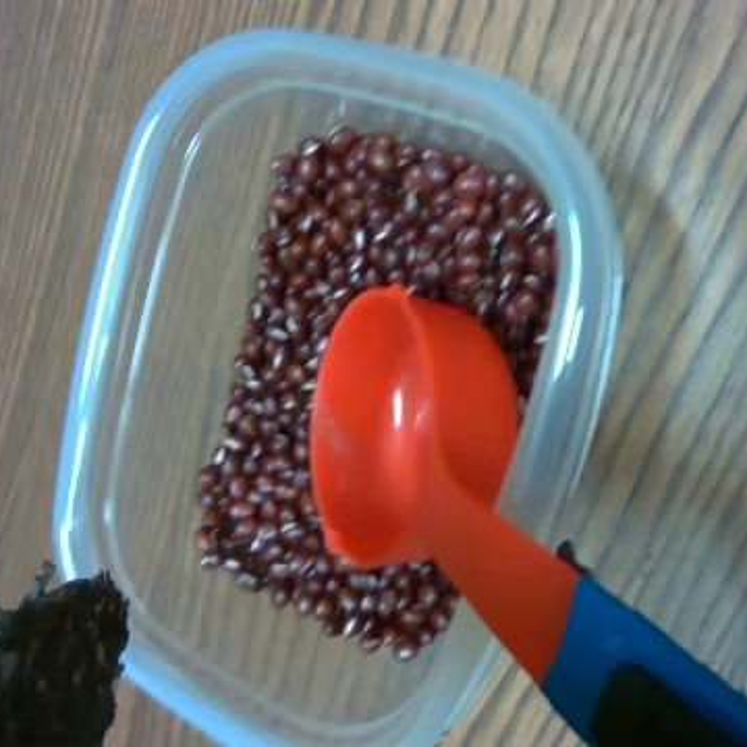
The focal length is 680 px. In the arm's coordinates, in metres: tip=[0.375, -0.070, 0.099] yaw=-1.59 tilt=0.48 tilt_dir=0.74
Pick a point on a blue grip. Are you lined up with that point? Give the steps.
Blue grip: pixel (613, 635)
Spot straight below the gripper: (496, 573)
Error right in the picture: about 0.020 m
Error up in the picture: about -0.003 m
Picture right, in the arm's axes = (cos(yaw), sin(yaw)) = (cos(-1.59), sin(-1.59)) = (-0.019, -1.000)
Picture up, in the arm's axes = (-sin(yaw), cos(yaw)) = (1.000, -0.019)
Move = error right * picture right + error up * picture up = 0.020 * (-0.019, -1.000) + (-0.003) * (1.000, -0.019) = (-0.003, -0.020) m
Goal = tip + move = (0.375, -0.070) + (-0.003, -0.020) = (0.372, -0.090) m
Length of the move = sqrt((-0.003)^2 + (-0.020)^2) = 0.02022 m
Lined up (within 0.02 m)? 0.02022 >= 0.02, so no
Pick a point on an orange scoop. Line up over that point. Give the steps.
Orange scoop: pixel (440, 422)
Spot straight below the gripper: (496, 573)
Error right in the picture: about -0.020 m
Error up in the picture: about 0.021 m
Picture right, in the arm's axes = (cos(yaw), sin(yaw)) = (cos(-1.59), sin(-1.59)) = (-0.019, -1.000)
Picture up, in the arm's axes = (-sin(yaw), cos(yaw)) = (1.000, -0.019)
Move = error right * picture right + error up * picture up = -0.020 * (-0.019, -1.000) + 0.021 * (1.000, -0.019) = (0.021, 0.020) m
Goal = tip + move = (0.375, -0.070) + (0.021, 0.020) = (0.396, -0.050) m
Length of the move = sqrt(0.021^2 + 0.020^2) = 0.029 m
Lined up before the move (within 0.02 m)? 0.029 >= 0.02, so no
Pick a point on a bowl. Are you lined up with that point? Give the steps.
Bowl: pixel (131, 447)
Spot straight below the gripper: (496, 573)
Error right in the picture: about -0.109 m
Error up in the picture: about 0.008 m
Picture right, in the arm's axes = (cos(yaw), sin(yaw)) = (cos(-1.59), sin(-1.59)) = (-0.019, -1.000)
Picture up, in the arm's axes = (-sin(yaw), cos(yaw)) = (1.000, -0.019)
Move = error right * picture right + error up * picture up = -0.109 * (-0.019, -1.000) + 0.008 * (1.000, -0.019) = (0.010, 0.109) m
Goal = tip + move = (0.375, -0.070) + (0.010, 0.109) = (0.385, 0.039) m
Length of the move = sqrt(0.010^2 + 0.109^2) = 0.109 m
Lined up (within 0.02 m)? 0.109 >= 0.02, so no
